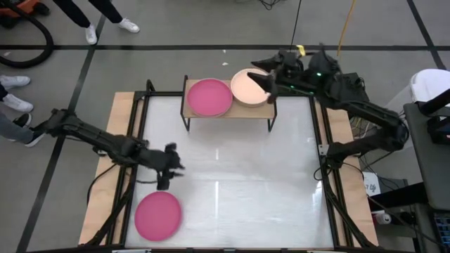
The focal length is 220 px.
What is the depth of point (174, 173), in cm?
83.0
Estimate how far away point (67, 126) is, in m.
0.696
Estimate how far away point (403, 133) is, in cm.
66.8
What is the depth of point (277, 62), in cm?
66.5
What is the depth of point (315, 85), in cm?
63.4
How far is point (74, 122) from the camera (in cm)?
70.7
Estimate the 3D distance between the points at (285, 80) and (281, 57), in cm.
9.7
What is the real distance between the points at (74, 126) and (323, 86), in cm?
75.7
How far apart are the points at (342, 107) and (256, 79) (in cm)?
26.5
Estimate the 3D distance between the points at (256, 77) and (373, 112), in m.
0.340
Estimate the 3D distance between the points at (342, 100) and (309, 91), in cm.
9.2
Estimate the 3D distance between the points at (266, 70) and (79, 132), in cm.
61.8
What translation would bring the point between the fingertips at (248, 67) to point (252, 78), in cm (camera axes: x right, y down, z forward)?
1.1, 3.4, -1.0
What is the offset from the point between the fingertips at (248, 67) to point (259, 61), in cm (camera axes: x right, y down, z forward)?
3.4, -2.0, 0.2
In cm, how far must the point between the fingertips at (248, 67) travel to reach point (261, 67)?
4.5
